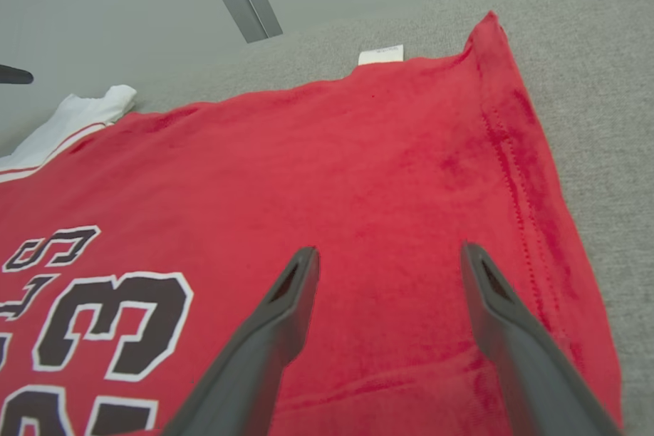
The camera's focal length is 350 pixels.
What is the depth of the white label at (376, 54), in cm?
22.0
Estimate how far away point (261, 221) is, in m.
0.156
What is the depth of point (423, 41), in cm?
22.3
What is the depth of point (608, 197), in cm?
12.5
